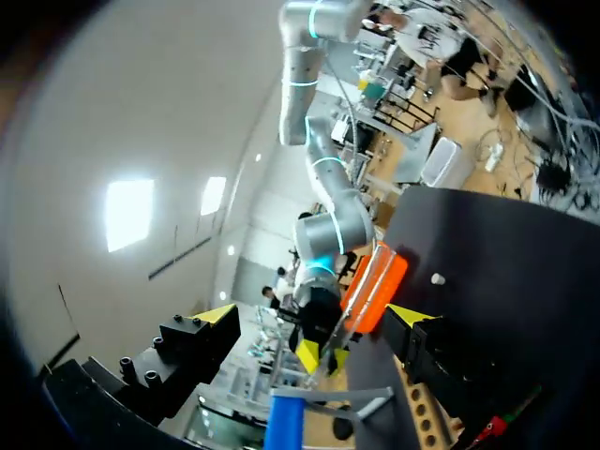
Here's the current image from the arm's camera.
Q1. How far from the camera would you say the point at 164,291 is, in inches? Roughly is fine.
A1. 88 in.

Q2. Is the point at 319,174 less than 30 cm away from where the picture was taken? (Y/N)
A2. N.

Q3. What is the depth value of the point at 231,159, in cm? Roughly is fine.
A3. 320 cm.

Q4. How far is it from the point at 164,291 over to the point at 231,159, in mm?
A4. 2462 mm.

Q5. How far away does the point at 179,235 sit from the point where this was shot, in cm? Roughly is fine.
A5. 237 cm.

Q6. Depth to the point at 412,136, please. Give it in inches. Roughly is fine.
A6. 84 in.

